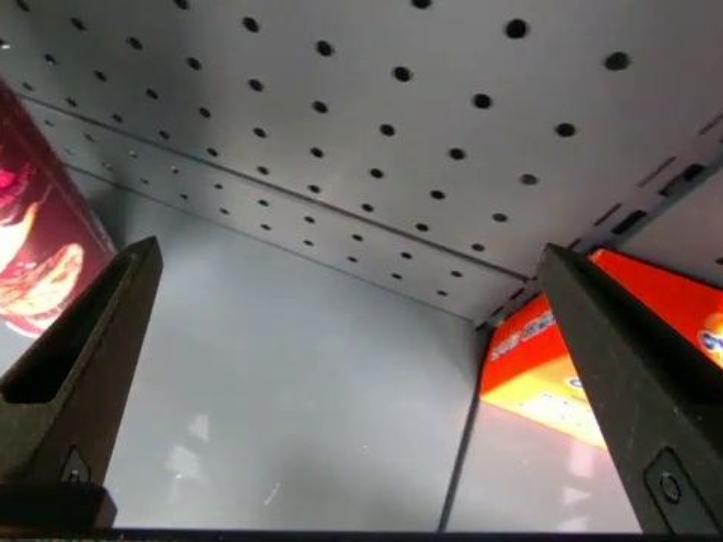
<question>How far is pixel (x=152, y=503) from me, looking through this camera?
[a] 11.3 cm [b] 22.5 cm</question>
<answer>[b]</answer>
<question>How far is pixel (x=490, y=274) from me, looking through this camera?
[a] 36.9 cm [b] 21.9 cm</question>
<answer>[b]</answer>
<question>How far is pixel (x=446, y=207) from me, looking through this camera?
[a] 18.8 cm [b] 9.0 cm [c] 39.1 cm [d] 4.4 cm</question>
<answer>[a]</answer>
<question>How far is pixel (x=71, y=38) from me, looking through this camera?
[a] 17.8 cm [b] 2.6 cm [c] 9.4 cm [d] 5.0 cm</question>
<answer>[a]</answer>
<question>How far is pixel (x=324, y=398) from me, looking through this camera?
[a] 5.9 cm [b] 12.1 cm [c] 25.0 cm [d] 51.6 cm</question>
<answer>[c]</answer>
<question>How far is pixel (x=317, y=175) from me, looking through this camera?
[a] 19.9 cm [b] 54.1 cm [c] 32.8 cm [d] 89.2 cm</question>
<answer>[a]</answer>
